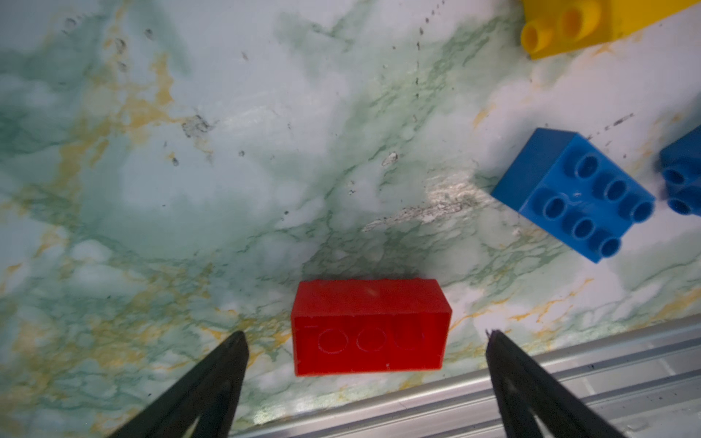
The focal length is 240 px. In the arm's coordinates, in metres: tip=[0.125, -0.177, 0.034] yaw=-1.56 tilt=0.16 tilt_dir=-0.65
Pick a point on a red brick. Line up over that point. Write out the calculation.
Red brick: at (370, 328)
Going straight down, the gripper lands at: (361, 327)
Gap right in the image ≈ 0.004 m
Gap up in the image ≈ 0.000 m
Image right, in the arm's axes = (cos(yaw), sin(yaw)) = (cos(-1.56), sin(-1.56)) = (0.011, -1.000)
Image up, in the arm's axes = (-sin(yaw), cos(yaw)) = (1.000, 0.011)
Move = gap right × image right + gap up × image up = 0.004 × (0.011, -1.000) + 0.000 × (1.000, 0.011) = (0.000, -0.004) m
Goal = tip + move = (0.125, -0.177) + (0.000, -0.004) = (0.125, -0.181) m
Length of the move = √(0.000² + (-0.004)²) = 0.004 m
Lined up before the move (within 0.02 m)? 0.004 < 0.02, so yes
